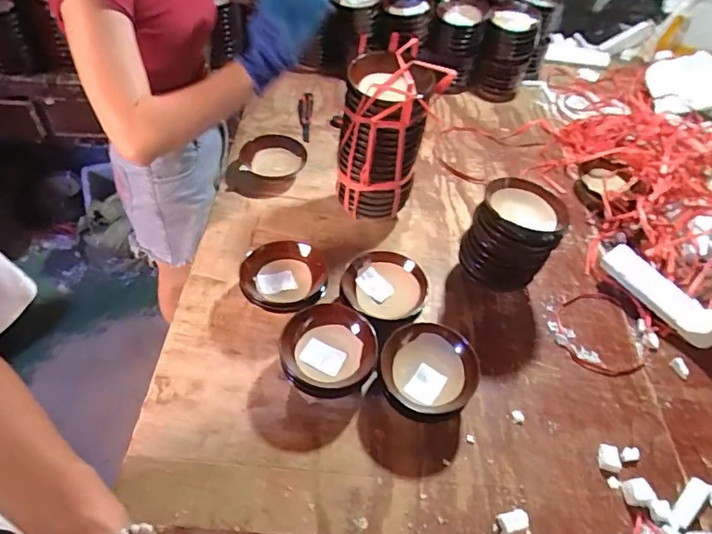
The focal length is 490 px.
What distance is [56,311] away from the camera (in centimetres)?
168.0

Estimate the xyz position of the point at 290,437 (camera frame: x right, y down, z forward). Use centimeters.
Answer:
(-10.8, 28.0, 80.5)

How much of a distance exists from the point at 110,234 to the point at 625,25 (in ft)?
6.577

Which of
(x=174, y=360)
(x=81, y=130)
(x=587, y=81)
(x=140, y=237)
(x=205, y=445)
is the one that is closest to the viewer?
(x=205, y=445)

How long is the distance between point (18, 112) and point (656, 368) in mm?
1713

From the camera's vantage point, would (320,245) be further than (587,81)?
No

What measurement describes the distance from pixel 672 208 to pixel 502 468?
858mm

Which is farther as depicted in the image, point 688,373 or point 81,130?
point 81,130

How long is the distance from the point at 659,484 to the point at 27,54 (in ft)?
5.639

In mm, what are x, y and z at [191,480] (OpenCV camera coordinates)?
(-250, 325, 745)

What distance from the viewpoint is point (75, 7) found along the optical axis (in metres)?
0.634

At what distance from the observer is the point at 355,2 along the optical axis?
142.6 centimetres

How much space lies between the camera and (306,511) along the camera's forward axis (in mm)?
731

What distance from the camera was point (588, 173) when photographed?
130.4 cm

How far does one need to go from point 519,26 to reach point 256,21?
97.8 centimetres

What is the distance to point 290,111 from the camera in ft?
4.485

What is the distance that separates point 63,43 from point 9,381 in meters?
1.169

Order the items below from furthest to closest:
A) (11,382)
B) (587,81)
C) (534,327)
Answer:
(587,81)
(534,327)
(11,382)

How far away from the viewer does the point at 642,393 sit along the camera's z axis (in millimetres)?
918

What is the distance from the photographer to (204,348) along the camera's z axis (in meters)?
0.890

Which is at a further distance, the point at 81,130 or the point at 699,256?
the point at 81,130

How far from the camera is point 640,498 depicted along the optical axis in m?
0.782

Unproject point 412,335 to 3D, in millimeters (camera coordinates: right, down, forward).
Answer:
(98, 120, 850)
